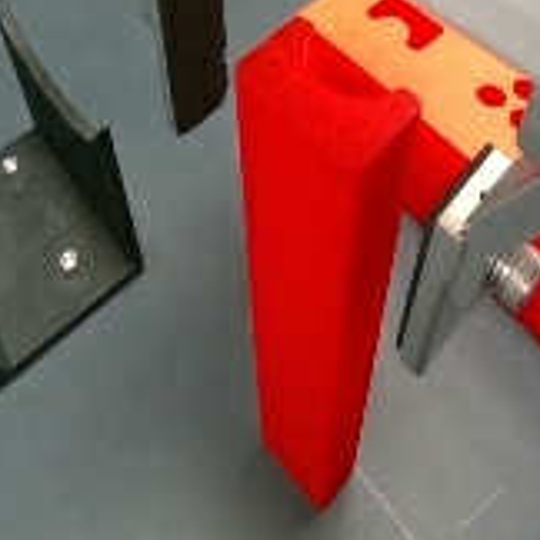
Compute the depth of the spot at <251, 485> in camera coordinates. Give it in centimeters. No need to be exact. 23 cm.
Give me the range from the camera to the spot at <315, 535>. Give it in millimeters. 217 mm.
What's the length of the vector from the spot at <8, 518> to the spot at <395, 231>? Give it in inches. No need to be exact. 8 in.
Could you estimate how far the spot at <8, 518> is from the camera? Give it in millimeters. 224 mm.
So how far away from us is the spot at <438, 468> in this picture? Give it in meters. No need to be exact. 0.23 m.
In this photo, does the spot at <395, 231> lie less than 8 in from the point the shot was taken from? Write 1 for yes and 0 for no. 1
